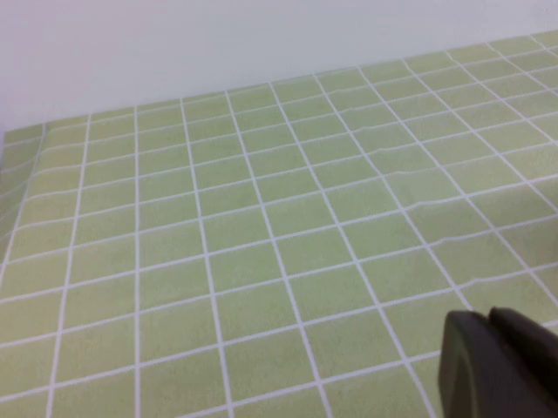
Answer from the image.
Prompt: Point column 381, row 189 — depth?
Response: Roughly 37.8 centimetres

Prompt: Point column 498, row 184 — depth?
Response: Roughly 36.8 centimetres

Prompt: Point column 354, row 178 — depth?
Response: Roughly 39.1 centimetres

